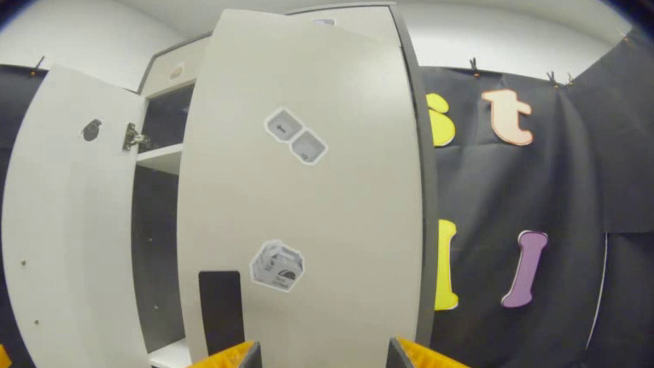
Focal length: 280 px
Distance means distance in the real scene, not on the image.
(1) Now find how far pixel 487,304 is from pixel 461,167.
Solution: Somewhere around 51.0 cm.
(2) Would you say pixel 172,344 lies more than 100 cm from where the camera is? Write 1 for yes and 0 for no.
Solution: 0
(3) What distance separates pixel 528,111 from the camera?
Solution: Close to 78.7 cm.
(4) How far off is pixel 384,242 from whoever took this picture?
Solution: About 26.9 cm from the camera.
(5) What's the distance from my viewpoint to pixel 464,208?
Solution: 78.2 cm.
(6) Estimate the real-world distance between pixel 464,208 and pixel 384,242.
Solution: They're about 63.3 cm apart.
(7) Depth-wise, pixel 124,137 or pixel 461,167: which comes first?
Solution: That's pixel 124,137.
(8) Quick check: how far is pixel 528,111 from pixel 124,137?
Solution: Estimated: 120.8 cm.
